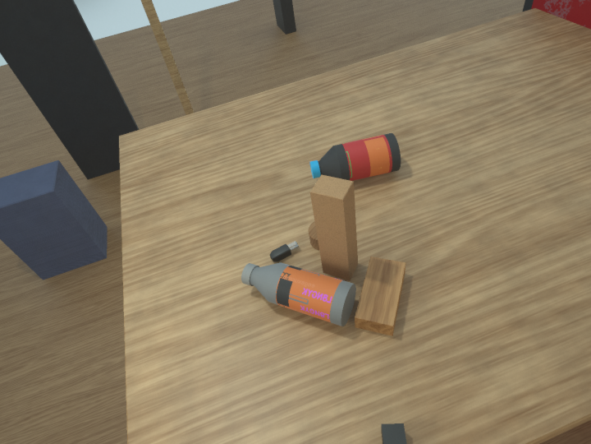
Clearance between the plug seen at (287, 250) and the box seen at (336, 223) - 5.3 centimetres
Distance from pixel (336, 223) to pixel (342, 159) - 20.8 centimetres
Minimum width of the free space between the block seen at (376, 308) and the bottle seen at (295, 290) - 0.8 centimetres
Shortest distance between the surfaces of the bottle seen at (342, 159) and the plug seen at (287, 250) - 13.2 centimetres
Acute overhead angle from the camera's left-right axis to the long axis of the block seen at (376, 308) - 71°
